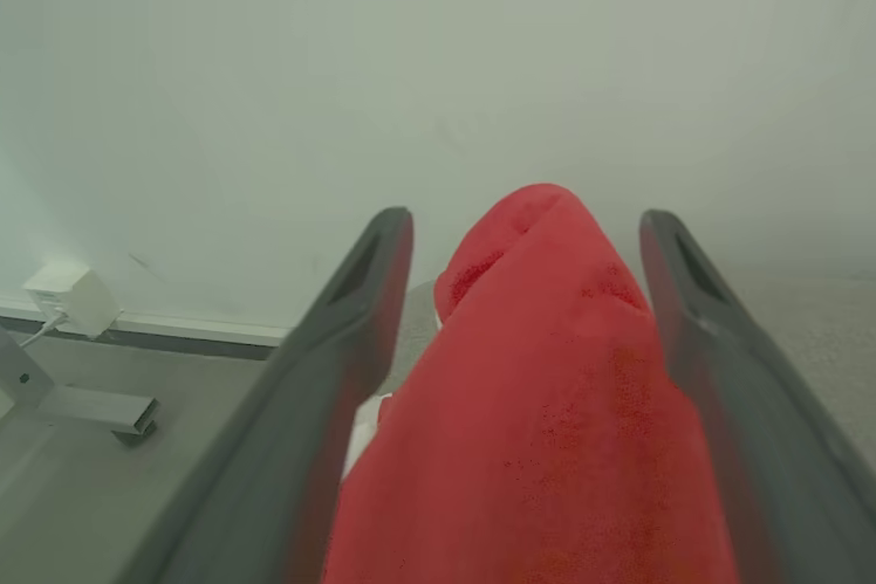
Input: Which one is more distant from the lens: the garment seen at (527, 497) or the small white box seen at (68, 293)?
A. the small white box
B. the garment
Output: A
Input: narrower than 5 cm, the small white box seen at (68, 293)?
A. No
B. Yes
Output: A
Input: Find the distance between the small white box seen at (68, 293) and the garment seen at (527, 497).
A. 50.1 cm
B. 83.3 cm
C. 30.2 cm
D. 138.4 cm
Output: B
